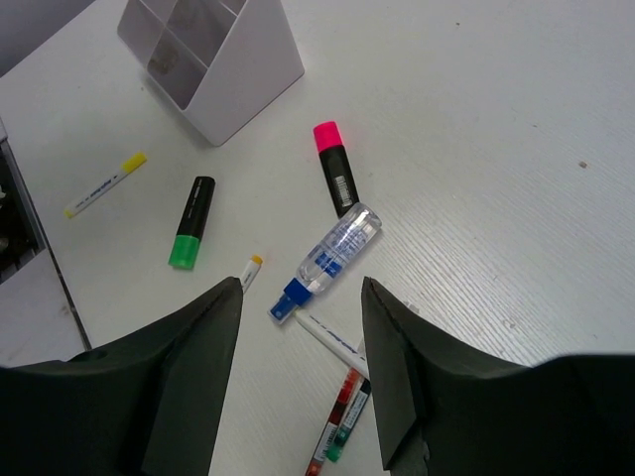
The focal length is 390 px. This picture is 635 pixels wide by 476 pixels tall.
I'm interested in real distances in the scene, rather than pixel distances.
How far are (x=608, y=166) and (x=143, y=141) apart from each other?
0.505 m

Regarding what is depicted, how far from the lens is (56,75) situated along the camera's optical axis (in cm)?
59.6

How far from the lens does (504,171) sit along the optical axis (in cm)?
35.5

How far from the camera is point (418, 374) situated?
7.0 centimetres

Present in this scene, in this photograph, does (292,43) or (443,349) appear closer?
(443,349)

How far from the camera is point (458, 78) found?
401 millimetres

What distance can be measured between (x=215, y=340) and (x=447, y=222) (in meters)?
0.287

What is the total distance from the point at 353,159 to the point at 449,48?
164 millimetres

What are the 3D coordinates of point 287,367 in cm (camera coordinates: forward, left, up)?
(34.8, 2.7, -11.1)

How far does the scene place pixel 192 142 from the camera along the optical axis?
47.0 centimetres

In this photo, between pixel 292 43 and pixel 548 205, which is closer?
pixel 548 205

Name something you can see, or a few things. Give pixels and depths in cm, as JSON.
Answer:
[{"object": "pink highlighter", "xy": [334, 168], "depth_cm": 38.7}, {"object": "green highlighter", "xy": [191, 221], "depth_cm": 41.1}, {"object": "white-blue marker", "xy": [334, 342], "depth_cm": 33.1}]

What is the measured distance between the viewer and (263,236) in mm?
400

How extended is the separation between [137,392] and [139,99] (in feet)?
1.808

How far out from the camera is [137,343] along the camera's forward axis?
0.084 metres

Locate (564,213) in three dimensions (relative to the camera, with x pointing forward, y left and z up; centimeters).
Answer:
(32.9, -21.0, 2.6)

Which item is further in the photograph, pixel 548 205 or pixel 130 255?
pixel 130 255

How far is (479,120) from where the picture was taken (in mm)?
379
